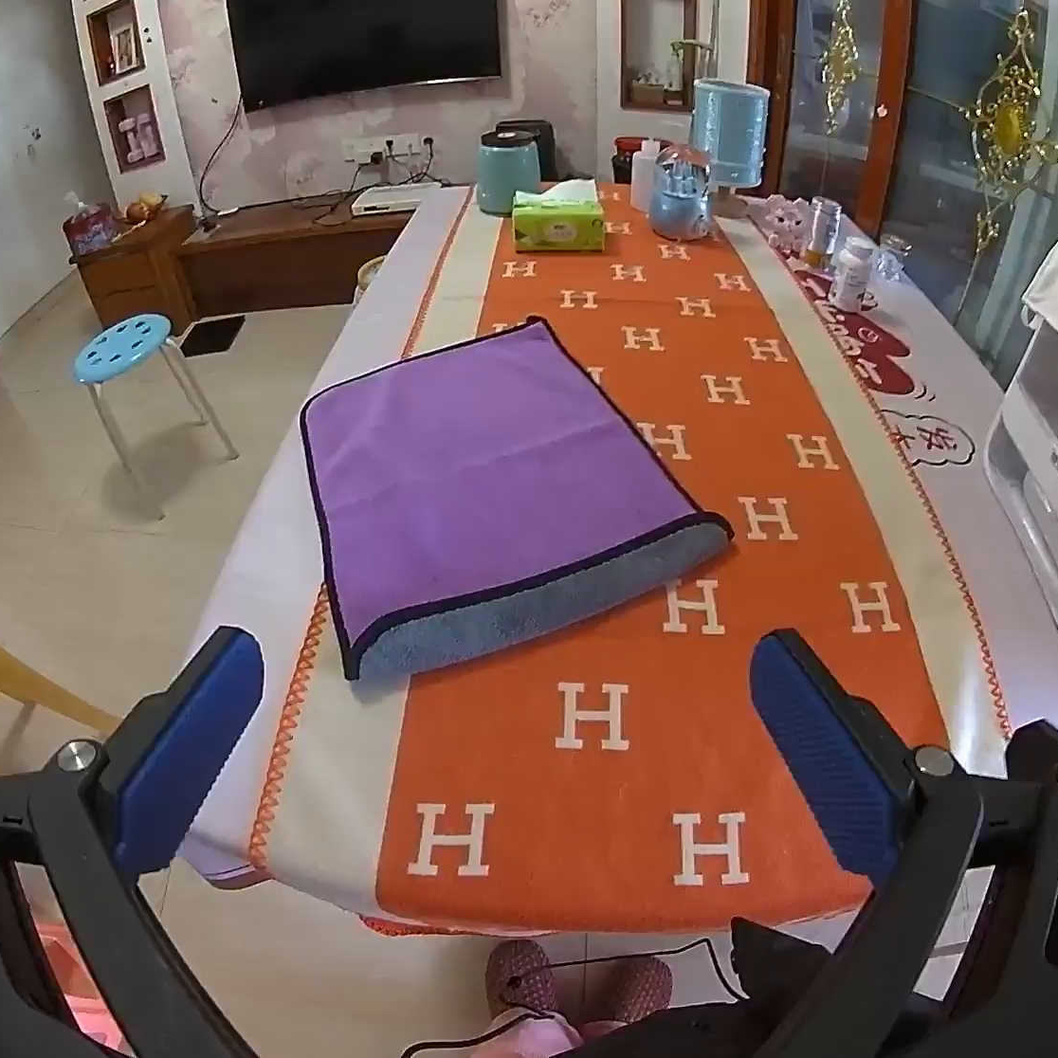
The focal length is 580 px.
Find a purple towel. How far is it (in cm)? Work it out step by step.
Position in the image: (490, 503)
Endpoints: (322, 546), (645, 442)
Size in pixels = √((645 − 322)² + (546 − 442)²) = 339 px
Real size ≈ 28.9 cm
Distance from the camera = focal length × real size / size in pixels = 580 × 28.9 / 339 = 49.4 cm
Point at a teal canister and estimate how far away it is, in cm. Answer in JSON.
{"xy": [505, 156], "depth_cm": 86.9}
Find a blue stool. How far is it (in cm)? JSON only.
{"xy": [136, 337], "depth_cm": 133.0}
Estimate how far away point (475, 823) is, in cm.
29.3
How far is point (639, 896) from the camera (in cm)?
25.3
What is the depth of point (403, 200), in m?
2.081
